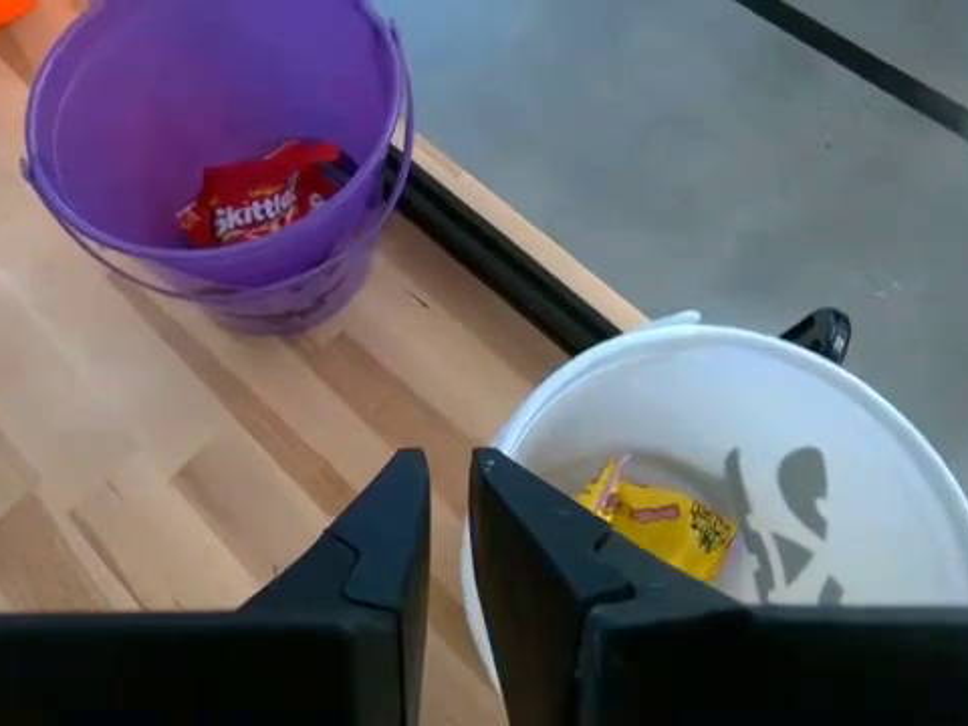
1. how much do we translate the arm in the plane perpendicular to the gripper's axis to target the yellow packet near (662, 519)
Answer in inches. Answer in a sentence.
For a straight-on approach to the yellow packet near (662, 519), shift the end effector 4.1 in to the right and 4.2 in down.
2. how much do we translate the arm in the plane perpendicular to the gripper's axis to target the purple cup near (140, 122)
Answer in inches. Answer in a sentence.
For a straight-on approach to the purple cup near (140, 122), shift the end effector 5.2 in to the left and 2.1 in up.
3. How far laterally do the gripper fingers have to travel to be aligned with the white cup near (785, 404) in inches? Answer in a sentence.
Lining my fingers up with the white cup near (785, 404) takes a sideways move of 4.9 in to the right.
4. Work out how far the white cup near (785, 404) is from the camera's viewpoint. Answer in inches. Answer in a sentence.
Along the camera's viewing axis, the white cup near (785, 404) is 8.8 in out.
